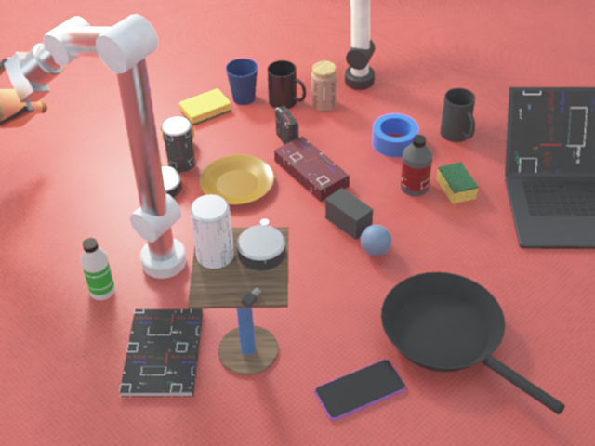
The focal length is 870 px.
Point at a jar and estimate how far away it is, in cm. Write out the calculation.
Location: (323, 85)
Opposite edges: (324, 61), (324, 111)
Size in the image = 111 - 61 = 50 px
Actual size ≈ 12.5 cm
Depth = focal length * actual size / size in the image = 870 * 12.5 / 50 = 217.5 cm
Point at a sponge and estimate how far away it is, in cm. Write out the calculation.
Location: (456, 182)
Opposite edges: (446, 166), (468, 199)
Size in the image = sqrt((468 - 446)^2 + (199 - 166)^2) = 40 px
Actual size ≈ 9.5 cm
Depth = focal length * actual size / size in the image = 870 * 9.5 / 40 = 206.6 cm
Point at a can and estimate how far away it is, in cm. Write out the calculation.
Location: (212, 231)
Opposite edges: (207, 195), (217, 268)
Size in the image = sqrt((217 - 207)^2 + (268 - 195)^2) = 74 px
Actual size ≈ 13.1 cm
Depth = focal length * actual size / size in the image = 870 * 13.1 / 74 = 154.0 cm
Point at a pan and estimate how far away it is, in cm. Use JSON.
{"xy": [451, 327], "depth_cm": 171.8}
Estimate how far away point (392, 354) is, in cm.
167.9
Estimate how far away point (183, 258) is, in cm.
183.1
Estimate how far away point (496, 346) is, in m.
1.63
